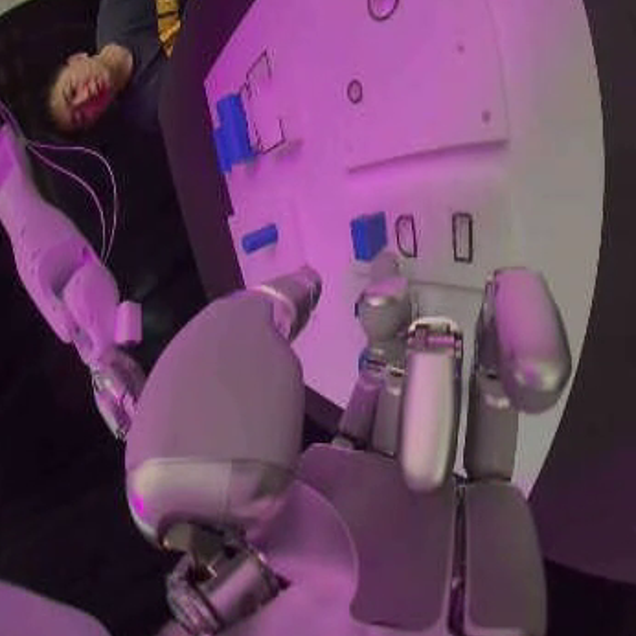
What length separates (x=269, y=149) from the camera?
20.0 centimetres

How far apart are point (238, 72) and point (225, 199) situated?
6.02 inches

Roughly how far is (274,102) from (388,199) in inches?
4.59

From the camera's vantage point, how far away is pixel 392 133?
132mm

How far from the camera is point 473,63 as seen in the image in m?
0.085

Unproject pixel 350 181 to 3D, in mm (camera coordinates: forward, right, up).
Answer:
(174, 24, 81)

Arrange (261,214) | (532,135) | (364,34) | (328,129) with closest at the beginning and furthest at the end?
(532,135)
(364,34)
(328,129)
(261,214)

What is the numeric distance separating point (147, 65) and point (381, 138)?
83.4 centimetres

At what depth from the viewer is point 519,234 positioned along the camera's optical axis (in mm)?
106

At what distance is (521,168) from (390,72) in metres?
0.086

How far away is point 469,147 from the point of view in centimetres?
10.8

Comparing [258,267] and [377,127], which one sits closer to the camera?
[377,127]

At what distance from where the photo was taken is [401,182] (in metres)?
0.145

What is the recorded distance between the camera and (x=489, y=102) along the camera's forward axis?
88 millimetres

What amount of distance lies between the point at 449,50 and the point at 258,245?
0.667 feet

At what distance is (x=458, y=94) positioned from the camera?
0.318 feet

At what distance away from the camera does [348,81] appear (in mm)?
138

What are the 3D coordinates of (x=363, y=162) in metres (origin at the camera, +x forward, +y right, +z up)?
(0.154, 0.030, 0.084)

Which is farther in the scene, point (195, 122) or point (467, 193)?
point (195, 122)

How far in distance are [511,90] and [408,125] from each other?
6.1 cm

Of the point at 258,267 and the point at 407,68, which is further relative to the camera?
the point at 258,267

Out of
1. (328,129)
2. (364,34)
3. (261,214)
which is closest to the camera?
(364,34)

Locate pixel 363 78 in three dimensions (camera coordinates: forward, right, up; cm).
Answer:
(13.0, 2.8, 12.3)
